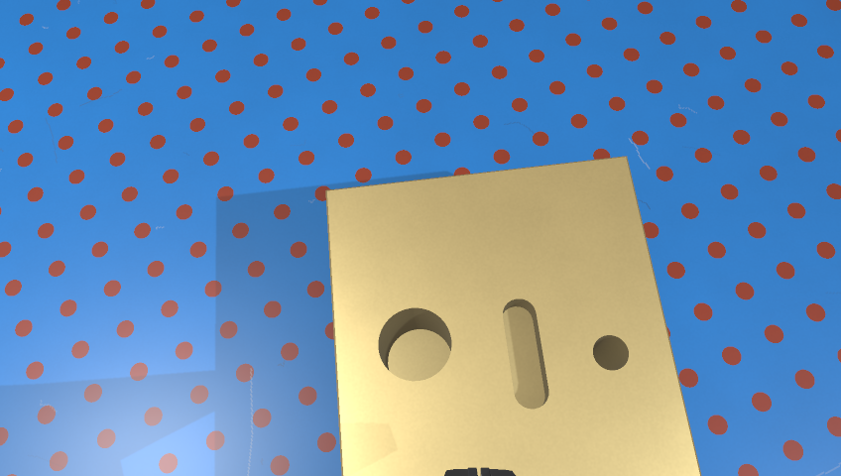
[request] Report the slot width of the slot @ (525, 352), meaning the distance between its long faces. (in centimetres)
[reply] 0.9
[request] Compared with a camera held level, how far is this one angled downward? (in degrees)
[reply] 70
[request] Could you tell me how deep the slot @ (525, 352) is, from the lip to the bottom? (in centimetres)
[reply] 0.8
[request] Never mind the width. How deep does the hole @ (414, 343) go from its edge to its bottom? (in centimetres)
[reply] 2.6
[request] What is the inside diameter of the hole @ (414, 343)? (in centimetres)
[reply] 1.9
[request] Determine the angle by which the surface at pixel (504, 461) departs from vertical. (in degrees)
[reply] 90
